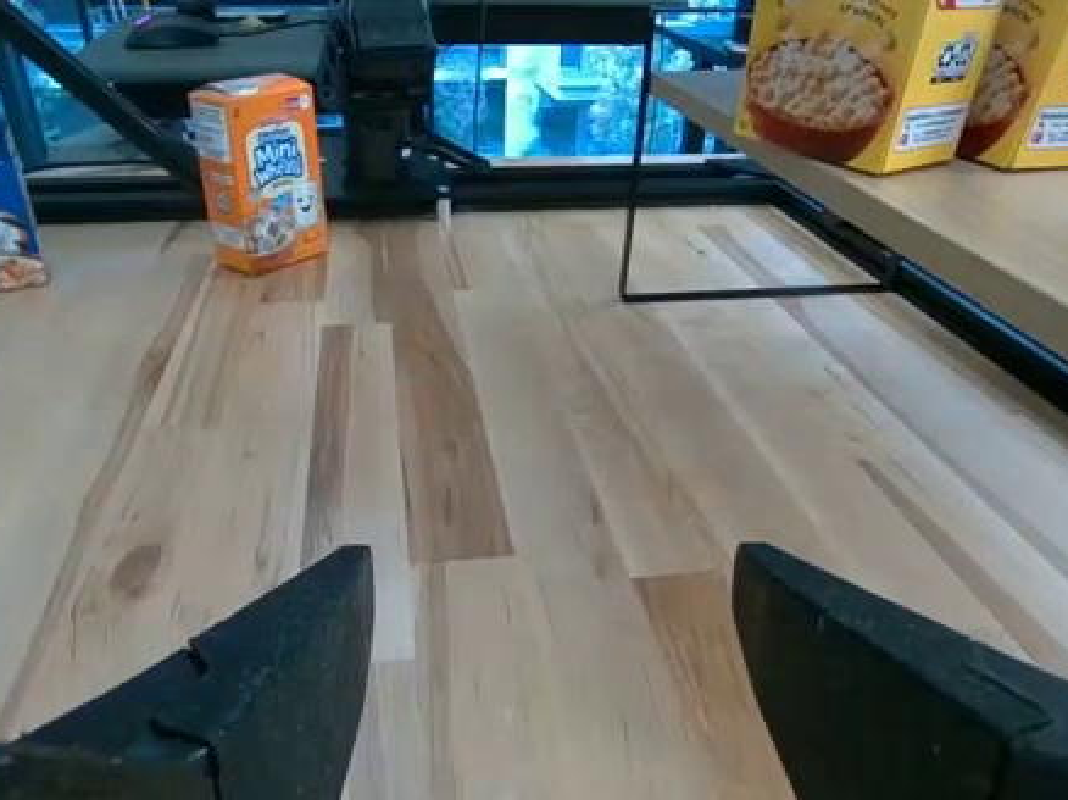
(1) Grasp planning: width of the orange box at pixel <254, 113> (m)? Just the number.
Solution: 0.083
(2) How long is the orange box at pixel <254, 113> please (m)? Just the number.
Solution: 0.126
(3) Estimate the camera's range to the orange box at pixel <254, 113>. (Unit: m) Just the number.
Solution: 0.526
